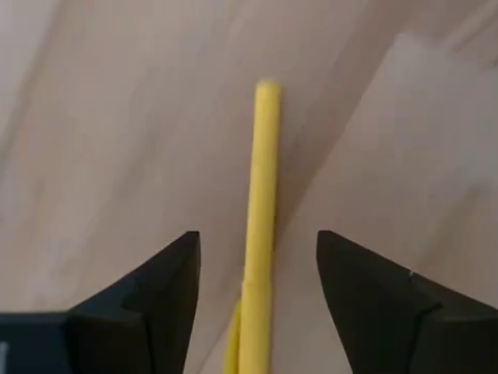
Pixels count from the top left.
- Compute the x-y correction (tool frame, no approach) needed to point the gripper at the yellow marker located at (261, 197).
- Right 0.002 m and up 0.008 m.
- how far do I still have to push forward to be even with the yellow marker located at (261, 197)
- 0.025 m.
